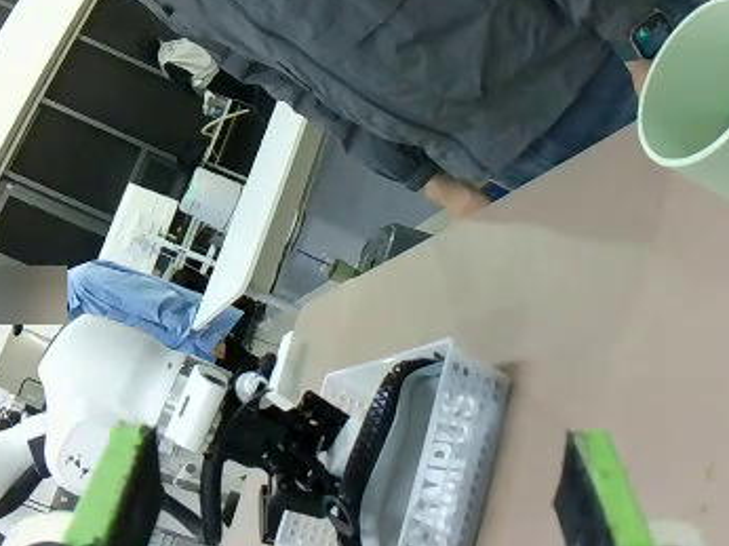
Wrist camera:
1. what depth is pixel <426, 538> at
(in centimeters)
63.9 cm
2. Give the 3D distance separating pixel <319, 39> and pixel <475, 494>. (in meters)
0.461 m
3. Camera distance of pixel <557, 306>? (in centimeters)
74.2 cm
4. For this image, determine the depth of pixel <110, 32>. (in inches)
197.6 in
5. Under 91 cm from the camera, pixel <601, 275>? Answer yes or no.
yes
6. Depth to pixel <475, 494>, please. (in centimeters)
67.9 cm
